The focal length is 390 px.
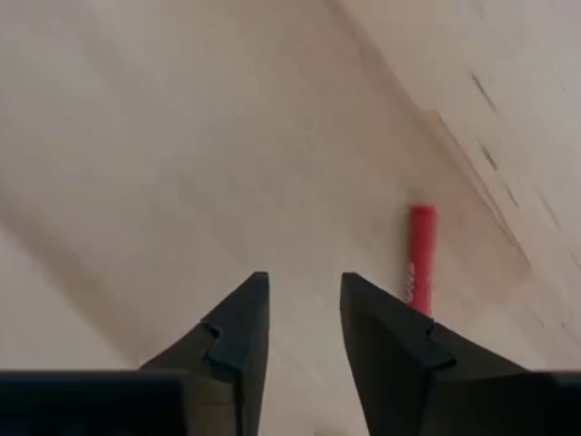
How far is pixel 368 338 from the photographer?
84mm

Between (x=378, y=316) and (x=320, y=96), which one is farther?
(x=320, y=96)

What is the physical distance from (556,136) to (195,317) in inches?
5.56

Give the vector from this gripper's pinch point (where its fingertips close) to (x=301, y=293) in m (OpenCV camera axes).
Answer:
(-0.001, 0.008, 0.032)

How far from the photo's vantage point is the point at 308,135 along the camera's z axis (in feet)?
0.435

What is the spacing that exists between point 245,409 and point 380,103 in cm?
10.5

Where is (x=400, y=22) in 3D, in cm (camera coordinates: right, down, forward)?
(3.5, -6.3, 12.9)

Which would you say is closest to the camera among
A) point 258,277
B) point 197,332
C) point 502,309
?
point 197,332

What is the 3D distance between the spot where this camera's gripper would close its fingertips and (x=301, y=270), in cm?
3.1

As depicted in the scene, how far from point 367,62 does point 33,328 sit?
15.2 cm

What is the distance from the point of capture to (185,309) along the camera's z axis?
14.1 centimetres

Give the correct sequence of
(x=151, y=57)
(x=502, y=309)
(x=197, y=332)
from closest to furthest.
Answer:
(x=197, y=332)
(x=151, y=57)
(x=502, y=309)

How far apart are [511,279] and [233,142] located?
11.1cm

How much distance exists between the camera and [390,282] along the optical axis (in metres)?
0.143

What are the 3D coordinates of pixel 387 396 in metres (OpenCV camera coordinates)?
(0.018, 0.034, 0.074)

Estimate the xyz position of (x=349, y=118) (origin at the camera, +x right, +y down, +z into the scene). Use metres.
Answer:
(0.020, -0.033, 0.133)

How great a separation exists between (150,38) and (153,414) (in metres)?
0.123

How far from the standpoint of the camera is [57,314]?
13.8 cm

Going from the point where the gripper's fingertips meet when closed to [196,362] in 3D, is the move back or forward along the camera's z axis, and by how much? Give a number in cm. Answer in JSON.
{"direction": "back", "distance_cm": 5.1}

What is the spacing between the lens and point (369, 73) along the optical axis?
13.1 centimetres

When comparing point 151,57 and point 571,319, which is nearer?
point 151,57

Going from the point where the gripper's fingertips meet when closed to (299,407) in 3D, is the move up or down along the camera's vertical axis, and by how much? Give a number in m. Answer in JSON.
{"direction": "down", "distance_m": 0.053}

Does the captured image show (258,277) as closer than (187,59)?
Yes

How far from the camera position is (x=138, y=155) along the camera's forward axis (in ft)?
0.429

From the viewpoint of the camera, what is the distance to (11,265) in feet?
0.442

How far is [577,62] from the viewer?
0.134 metres

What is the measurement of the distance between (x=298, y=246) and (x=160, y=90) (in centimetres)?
7.0
